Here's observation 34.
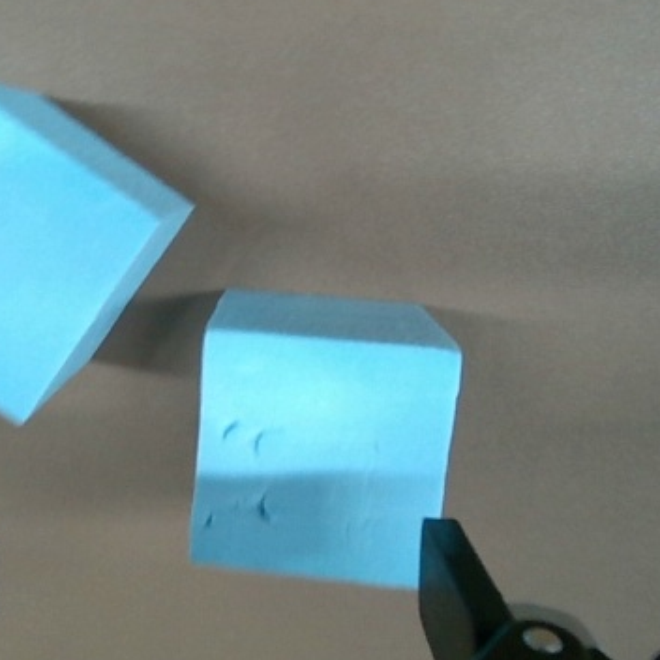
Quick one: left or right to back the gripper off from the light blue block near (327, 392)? Left.
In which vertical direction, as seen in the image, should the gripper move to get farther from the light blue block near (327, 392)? Down.
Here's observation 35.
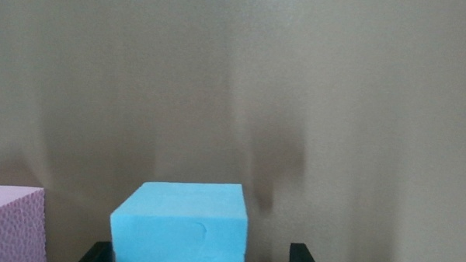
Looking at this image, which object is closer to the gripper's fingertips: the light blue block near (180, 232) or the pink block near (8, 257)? The light blue block.
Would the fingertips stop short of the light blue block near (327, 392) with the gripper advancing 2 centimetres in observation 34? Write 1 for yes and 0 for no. 0
